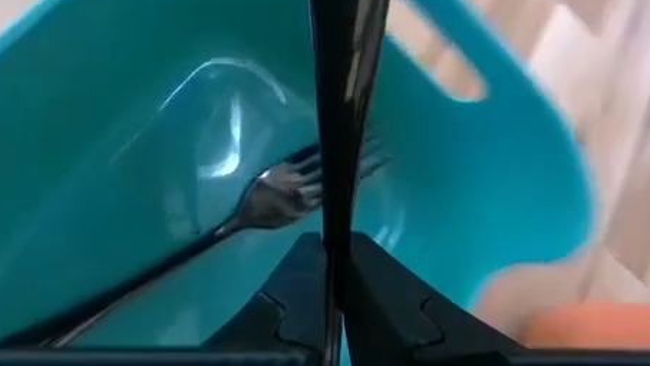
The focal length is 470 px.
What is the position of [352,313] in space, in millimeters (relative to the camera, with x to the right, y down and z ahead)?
(5, 24, 87)

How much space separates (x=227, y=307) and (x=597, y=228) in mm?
201

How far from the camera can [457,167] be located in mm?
174

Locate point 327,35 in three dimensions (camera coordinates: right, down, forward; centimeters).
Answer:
(0.0, -2.3, 7.2)

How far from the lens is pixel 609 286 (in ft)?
0.841

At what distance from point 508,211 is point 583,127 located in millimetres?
131

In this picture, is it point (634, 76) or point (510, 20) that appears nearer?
point (510, 20)

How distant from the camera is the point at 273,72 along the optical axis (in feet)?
0.597

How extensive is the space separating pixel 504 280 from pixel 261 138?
136mm

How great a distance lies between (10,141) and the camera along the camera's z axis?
0.109m

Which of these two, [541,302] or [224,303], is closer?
[224,303]

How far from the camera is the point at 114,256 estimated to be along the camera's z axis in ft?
0.514

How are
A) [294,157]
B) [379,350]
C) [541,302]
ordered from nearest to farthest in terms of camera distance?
[379,350] → [294,157] → [541,302]

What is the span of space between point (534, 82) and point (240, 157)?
10.3cm

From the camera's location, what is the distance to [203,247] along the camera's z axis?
0.169 metres

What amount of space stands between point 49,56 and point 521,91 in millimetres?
124

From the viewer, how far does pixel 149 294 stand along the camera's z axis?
161mm

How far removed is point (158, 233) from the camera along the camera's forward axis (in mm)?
163

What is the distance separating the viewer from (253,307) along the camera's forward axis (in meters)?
0.068

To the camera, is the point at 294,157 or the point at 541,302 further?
the point at 541,302

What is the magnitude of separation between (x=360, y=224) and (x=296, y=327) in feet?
0.436

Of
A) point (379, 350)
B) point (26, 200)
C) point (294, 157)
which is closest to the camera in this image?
point (379, 350)

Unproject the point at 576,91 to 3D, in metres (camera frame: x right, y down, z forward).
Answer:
(0.135, -0.050, 0.258)
